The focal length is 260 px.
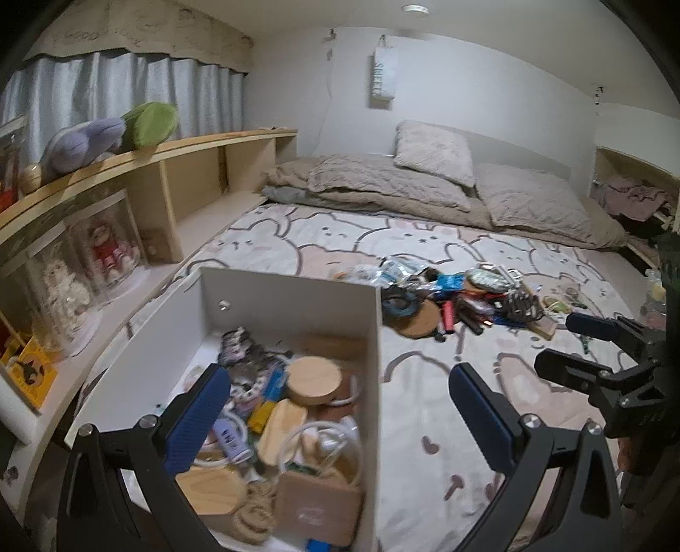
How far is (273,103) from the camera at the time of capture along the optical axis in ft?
3.72

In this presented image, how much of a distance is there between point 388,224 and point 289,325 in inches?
24.75

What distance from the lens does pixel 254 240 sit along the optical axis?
69.7cm

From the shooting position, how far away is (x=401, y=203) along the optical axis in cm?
94.9

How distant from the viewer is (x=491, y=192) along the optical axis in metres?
0.98

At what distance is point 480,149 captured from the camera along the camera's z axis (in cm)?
111.1

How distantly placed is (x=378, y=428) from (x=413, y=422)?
5.88 inches

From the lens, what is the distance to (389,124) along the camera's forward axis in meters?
1.15

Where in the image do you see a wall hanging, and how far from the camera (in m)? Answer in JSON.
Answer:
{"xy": [385, 81], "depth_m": 0.937}

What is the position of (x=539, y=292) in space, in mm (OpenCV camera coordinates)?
(556, 3, 562)

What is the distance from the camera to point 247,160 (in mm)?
1016

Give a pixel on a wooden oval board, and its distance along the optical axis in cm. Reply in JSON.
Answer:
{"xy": [211, 493], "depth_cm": 15.0}

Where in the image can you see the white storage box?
(374, 340)

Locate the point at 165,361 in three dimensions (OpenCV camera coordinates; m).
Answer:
(-0.221, 0.090, 0.274)

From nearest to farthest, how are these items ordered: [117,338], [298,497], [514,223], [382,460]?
[298,497], [382,460], [117,338], [514,223]

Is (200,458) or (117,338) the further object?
(117,338)

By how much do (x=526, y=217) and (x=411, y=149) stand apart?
0.60 meters

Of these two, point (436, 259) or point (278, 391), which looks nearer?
point (278, 391)

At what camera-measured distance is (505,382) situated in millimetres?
340

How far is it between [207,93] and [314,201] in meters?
0.74
